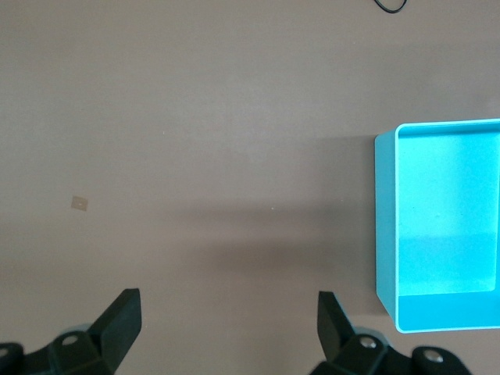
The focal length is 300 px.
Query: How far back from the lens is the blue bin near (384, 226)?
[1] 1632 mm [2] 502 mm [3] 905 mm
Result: 2
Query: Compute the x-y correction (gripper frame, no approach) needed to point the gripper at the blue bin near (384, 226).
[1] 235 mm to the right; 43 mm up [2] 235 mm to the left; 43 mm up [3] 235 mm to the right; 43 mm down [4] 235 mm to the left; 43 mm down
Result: 3
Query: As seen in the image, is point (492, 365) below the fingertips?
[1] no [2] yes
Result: 2
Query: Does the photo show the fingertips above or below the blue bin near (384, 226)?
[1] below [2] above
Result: 1
